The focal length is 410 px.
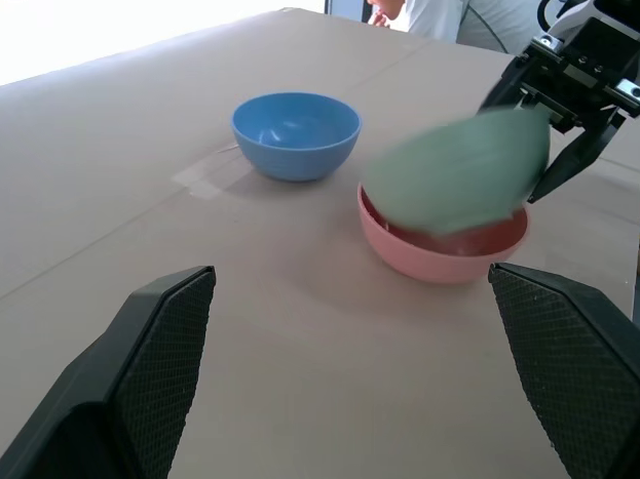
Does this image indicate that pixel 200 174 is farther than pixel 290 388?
Yes

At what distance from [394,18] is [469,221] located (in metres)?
1.026

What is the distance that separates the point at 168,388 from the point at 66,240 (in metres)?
0.328

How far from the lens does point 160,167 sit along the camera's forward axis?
1.397 ft

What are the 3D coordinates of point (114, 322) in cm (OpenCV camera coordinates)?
(-3.5, 1.4, 6.9)

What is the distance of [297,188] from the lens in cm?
40.3

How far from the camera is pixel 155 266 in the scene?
12.58 inches

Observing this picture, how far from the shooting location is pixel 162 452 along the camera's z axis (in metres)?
0.069

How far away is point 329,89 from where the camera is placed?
1.941 ft

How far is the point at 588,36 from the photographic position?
234 millimetres

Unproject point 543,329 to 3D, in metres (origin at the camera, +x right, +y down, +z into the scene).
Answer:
(0.044, 0.018, 0.079)

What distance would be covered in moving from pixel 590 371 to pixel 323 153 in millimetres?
317

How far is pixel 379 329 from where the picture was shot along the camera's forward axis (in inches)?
11.06

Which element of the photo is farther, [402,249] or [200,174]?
[200,174]

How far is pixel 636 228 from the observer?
1.249ft

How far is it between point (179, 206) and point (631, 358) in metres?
0.367

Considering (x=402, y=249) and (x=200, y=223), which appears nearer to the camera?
(x=402, y=249)
